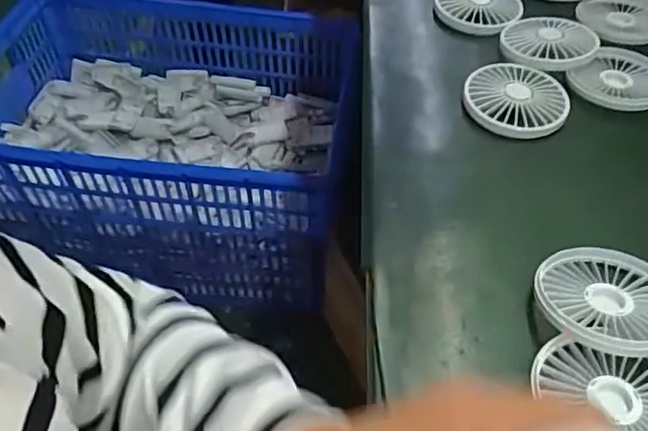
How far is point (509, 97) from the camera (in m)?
0.488
